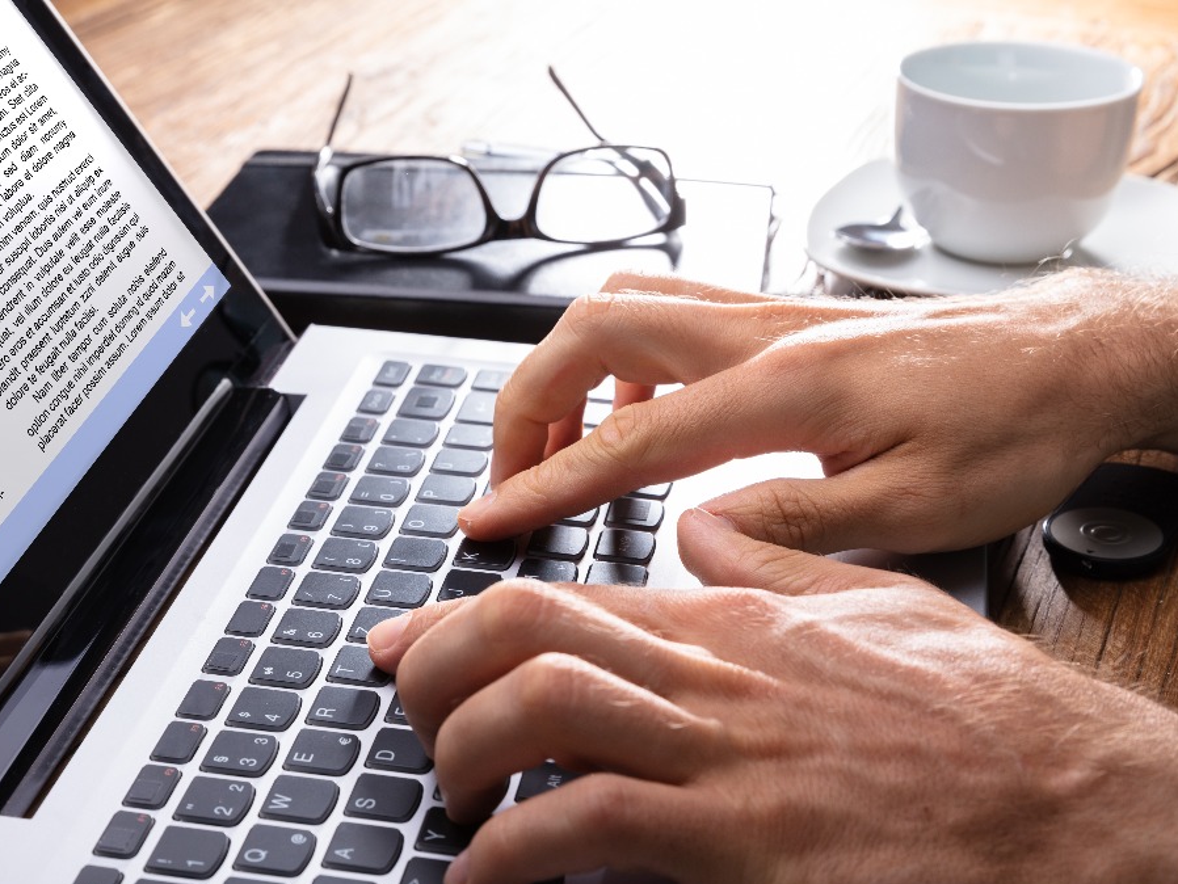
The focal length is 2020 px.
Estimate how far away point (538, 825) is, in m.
0.541
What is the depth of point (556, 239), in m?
0.807
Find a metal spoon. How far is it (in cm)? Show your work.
Pixel: (884, 235)
Endpoints: (833, 234), (930, 235)
Size in the image = √((930 − 833)² + (235 − 234)²) = 97 px
Real size ≈ 3.9 cm
Depth = focal length × real size ÷ size in the image = 2020 × 3.9 ÷ 97 = 81.2 cm
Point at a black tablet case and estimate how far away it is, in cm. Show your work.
Pixel: (474, 273)
Endpoints: (238, 253), (766, 262)
Size in the image = √((766 − 238)² + (262 − 253)²) = 528 px
Real size ≈ 20.7 cm
Depth = focal length × real size ÷ size in the image = 2020 × 20.7 ÷ 528 = 79.2 cm
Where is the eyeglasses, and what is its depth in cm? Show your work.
Pixel: (468, 207)
Endpoints: (318, 202), (682, 198)
Size in the image = √((682 − 318)² + (202 − 198)²) = 364 px
Real size ≈ 15.0 cm
Depth = focal length × real size ÷ size in the image = 2020 × 15.0 ÷ 364 = 83.2 cm
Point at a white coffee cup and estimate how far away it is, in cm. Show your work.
Pixel: (1013, 144)
Endpoints: (900, 180), (1136, 108)
Size in the image = √((1136 − 900)² + (180 − 108)²) = 247 px
Real size ≈ 9.5 cm
Depth = focal length × real size ÷ size in the image = 2020 × 9.5 ÷ 247 = 77.7 cm
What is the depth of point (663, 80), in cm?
101.3
